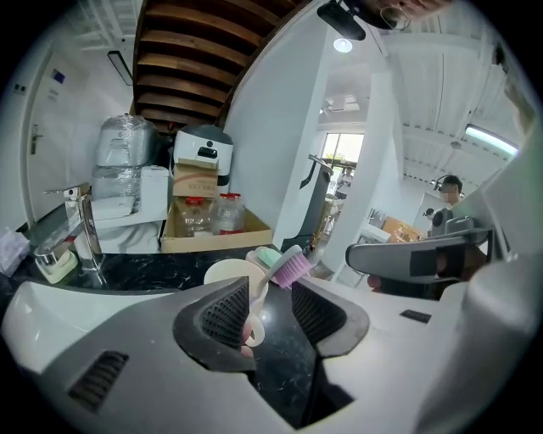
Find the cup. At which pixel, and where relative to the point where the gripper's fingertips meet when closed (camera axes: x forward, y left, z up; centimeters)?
(222, 275), offset (5.0, 7.5, -2.9)

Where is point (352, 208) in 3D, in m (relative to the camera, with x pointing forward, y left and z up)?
(1.165, -0.817, 0.075)

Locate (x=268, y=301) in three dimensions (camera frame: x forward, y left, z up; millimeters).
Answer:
(234, 6, -174)

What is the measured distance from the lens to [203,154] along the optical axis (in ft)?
3.080

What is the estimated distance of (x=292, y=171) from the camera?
0.674 m

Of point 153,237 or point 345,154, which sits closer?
point 153,237

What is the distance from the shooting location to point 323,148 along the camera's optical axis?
244.52 inches

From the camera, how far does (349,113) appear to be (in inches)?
172.58

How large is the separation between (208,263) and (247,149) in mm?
1100

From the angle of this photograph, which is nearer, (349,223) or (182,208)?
(182,208)

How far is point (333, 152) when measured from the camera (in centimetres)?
590.8

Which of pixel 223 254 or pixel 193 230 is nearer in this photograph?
pixel 223 254

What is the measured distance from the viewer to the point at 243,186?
1134mm

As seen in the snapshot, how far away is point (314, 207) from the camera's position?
1294 mm

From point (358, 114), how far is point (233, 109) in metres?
5.834

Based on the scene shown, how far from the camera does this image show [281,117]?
73.9cm

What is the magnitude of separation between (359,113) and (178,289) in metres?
7.262

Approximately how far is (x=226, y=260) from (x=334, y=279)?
154.2 cm

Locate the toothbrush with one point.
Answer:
[293,265]
